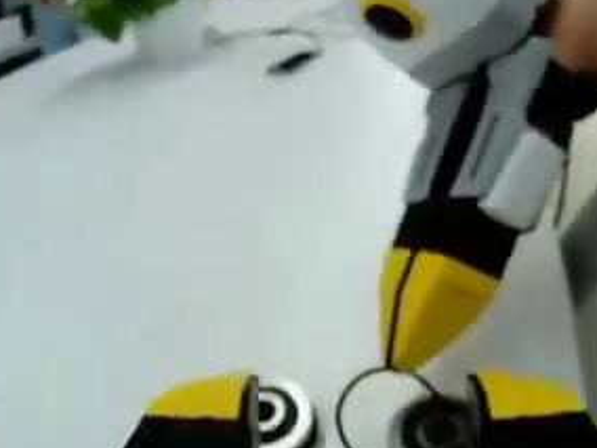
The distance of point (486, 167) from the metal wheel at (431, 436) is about 10.6 cm.
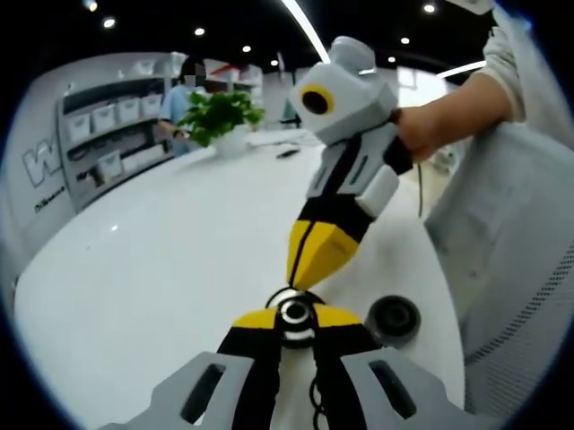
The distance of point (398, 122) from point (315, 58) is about 560.6 cm.
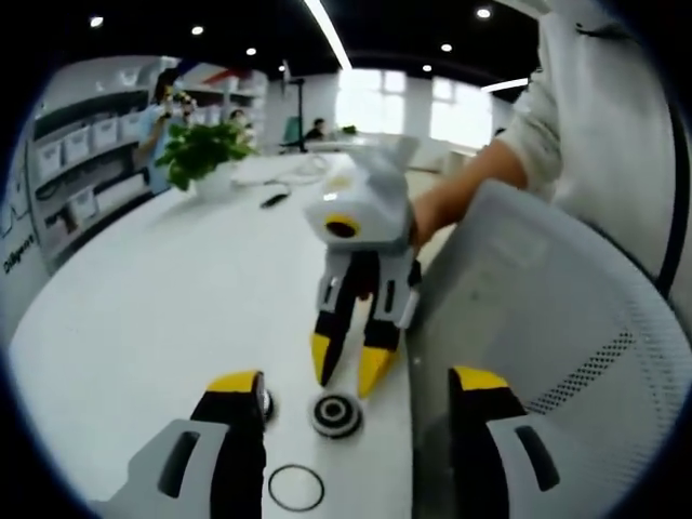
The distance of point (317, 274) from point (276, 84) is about 555.0 cm.
